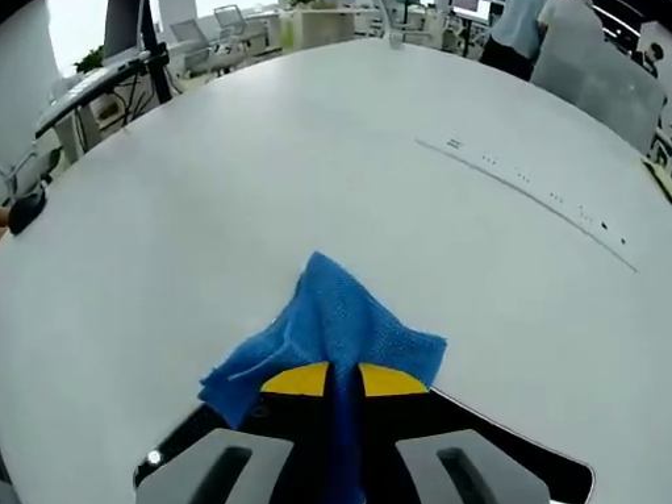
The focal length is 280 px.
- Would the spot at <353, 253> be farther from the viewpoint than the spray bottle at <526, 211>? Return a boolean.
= no spray bottle visible
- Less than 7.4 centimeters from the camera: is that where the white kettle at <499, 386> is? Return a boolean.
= not visible
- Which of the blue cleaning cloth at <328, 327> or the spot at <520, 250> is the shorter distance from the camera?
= blue cleaning cloth at <328, 327>
